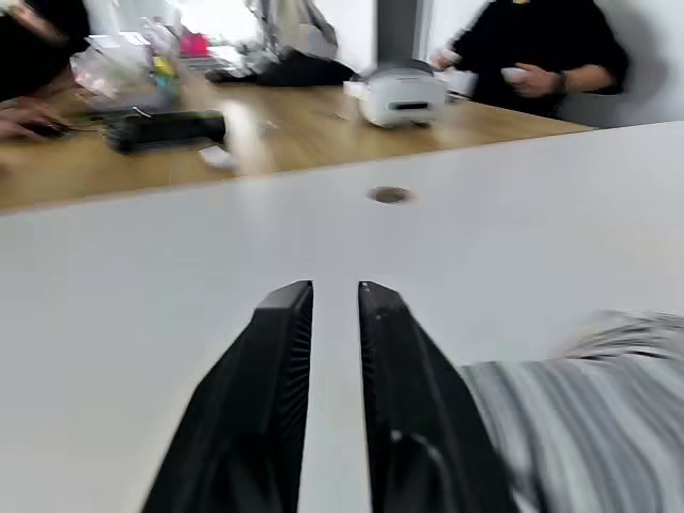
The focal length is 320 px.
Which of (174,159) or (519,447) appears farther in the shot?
(174,159)

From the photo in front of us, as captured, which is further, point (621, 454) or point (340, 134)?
point (340, 134)

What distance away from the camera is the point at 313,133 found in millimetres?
669

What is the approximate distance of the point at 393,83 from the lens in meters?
0.607

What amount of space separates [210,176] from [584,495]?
0.500 m

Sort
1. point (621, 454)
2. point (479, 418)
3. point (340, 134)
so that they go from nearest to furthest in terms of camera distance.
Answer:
point (479, 418)
point (621, 454)
point (340, 134)

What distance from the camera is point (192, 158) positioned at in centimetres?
52.6

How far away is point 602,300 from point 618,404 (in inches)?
4.06

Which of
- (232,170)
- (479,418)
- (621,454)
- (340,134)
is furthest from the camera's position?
(340,134)

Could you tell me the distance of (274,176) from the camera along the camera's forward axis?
1.503 ft

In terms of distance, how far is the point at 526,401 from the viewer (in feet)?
0.545

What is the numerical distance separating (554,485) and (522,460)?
0.014 meters

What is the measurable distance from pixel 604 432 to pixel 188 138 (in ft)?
2.196

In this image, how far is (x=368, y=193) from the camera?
1.335 feet

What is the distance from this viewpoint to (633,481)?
138mm

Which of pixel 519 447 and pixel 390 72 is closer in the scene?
pixel 519 447

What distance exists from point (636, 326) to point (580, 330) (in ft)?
0.118

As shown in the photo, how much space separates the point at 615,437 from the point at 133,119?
721mm

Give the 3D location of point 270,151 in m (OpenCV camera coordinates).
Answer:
(-0.130, -0.220, 0.570)

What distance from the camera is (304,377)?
0.239ft

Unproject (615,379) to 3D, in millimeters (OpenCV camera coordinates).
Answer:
(148, 57, 177)

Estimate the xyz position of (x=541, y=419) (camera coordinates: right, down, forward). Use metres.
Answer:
(0.096, 0.070, 0.158)

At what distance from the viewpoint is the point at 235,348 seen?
0.217 ft
